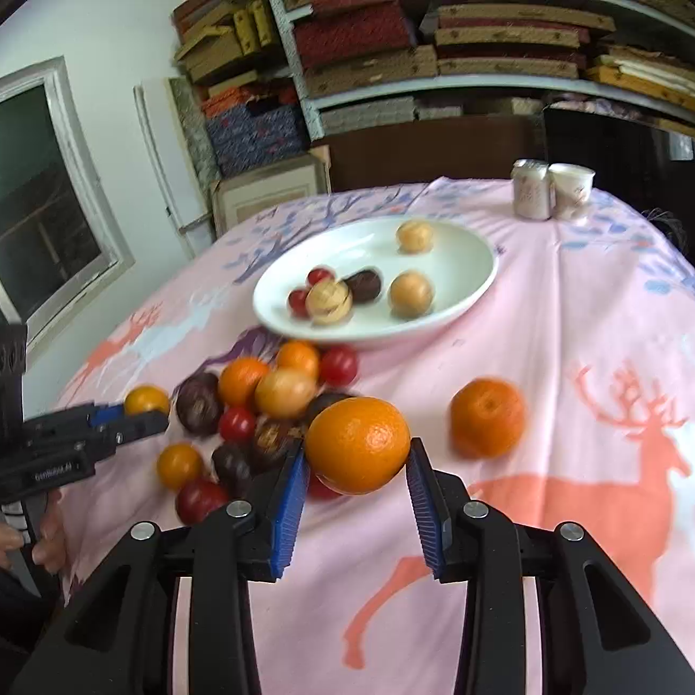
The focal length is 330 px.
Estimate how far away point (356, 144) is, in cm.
112.3
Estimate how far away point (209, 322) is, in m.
0.389
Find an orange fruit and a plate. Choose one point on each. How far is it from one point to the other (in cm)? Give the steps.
Orange fruit: at (357, 442), depth ~ 11.0 cm
Plate: at (458, 264), depth ~ 33.9 cm
Offset in the image plane ~ 17.5 cm
Depth offset = 33.9 - 11.0 = 22.9 cm
Distance = sqrt(offset in the image plane**2 + depth offset**2) = sqrt(17.5**2 + 22.9**2) = 28.8 cm
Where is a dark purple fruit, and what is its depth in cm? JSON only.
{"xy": [197, 401], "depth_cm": 23.9}
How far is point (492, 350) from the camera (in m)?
0.246
